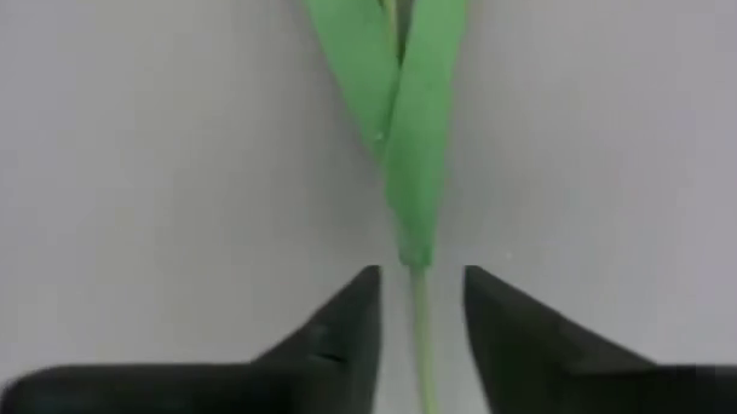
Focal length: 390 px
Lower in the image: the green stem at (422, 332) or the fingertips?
the green stem at (422, 332)

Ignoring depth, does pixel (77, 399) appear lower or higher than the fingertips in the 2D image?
lower

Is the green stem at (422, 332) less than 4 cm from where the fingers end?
yes

